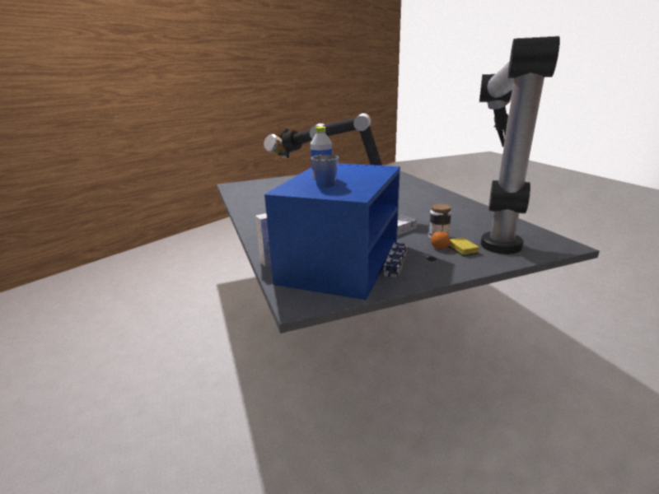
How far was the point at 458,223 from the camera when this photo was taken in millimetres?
1687

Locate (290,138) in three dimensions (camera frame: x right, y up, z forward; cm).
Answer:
(-16.6, 46.1, 169.2)

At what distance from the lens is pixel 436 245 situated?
1.427 meters

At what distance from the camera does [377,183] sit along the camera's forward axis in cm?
120.4

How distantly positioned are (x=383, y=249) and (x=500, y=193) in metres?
0.435

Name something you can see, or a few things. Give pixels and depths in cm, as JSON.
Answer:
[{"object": "can", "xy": [273, 145], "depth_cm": 172.2}, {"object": "box", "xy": [394, 260], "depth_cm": 128.8}, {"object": "sponge", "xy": [463, 247], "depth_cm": 139.3}, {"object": "cup", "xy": [325, 170], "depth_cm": 114.6}]

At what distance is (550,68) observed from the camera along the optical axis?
3.652 ft

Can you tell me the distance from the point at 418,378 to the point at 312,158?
4.053 ft

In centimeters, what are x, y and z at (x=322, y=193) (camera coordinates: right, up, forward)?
(-2.0, 14.9, 111.6)

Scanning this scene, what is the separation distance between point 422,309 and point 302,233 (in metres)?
1.512

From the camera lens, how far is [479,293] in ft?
8.475

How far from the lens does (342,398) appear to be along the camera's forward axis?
1787 mm

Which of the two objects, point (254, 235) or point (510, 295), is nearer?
point (254, 235)

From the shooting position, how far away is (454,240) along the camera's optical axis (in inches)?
57.04

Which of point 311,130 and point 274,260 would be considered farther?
point 311,130

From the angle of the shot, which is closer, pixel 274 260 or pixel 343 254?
pixel 343 254

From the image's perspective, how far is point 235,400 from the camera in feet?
5.897

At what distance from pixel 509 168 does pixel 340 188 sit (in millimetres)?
575
